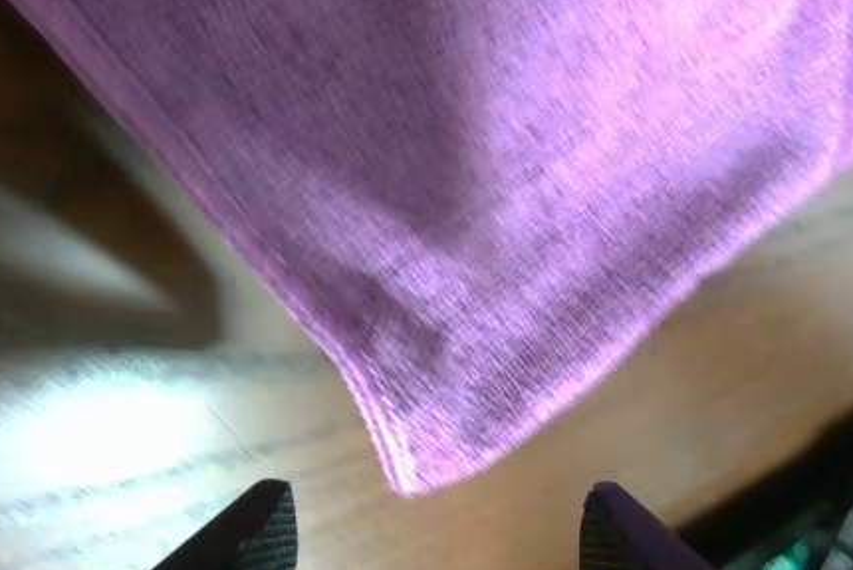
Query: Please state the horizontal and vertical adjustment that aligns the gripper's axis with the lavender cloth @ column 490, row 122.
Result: right by 1.1 centimetres, up by 4.8 centimetres
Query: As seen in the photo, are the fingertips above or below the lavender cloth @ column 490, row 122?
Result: below
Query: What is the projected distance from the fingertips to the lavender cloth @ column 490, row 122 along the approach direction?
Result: approx. 4.2 centimetres
